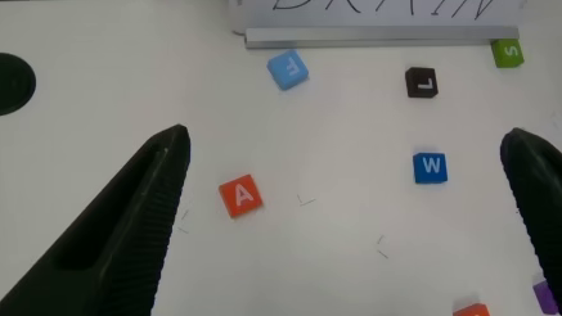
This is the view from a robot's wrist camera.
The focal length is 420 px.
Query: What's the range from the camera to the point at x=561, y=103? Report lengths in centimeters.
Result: 48.7 centimeters
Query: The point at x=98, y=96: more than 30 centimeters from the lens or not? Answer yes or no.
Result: yes
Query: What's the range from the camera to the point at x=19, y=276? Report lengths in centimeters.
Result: 33.8 centimeters
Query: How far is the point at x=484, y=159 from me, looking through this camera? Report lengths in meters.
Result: 0.444 meters
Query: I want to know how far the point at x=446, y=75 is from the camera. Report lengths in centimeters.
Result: 46.3 centimeters
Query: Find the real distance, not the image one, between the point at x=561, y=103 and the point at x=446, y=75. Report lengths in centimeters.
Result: 16.0 centimeters
